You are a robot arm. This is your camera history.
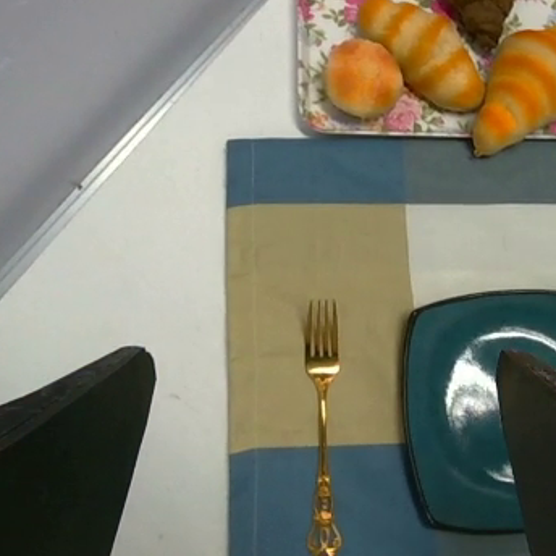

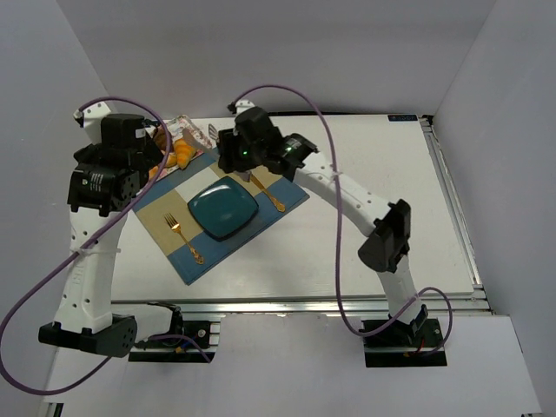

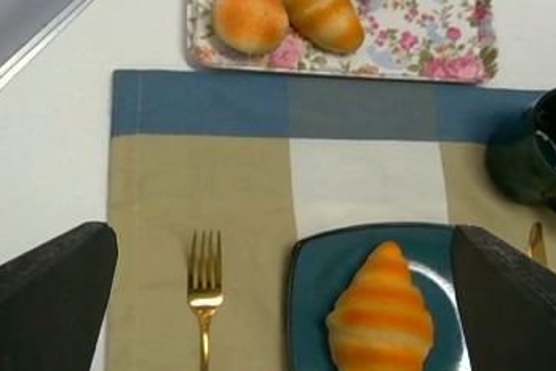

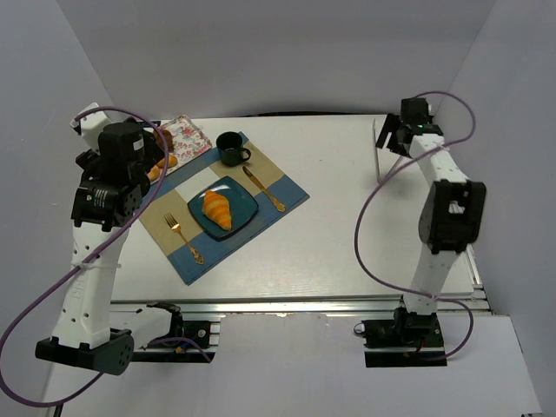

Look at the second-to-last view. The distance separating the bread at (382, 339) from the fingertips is 13 inches.
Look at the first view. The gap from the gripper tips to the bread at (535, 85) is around 17 inches.
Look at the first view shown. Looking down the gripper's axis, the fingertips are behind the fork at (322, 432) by 6 inches.
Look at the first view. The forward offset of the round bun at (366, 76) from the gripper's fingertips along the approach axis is 15 inches.
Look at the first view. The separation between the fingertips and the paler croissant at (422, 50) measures 17 inches.
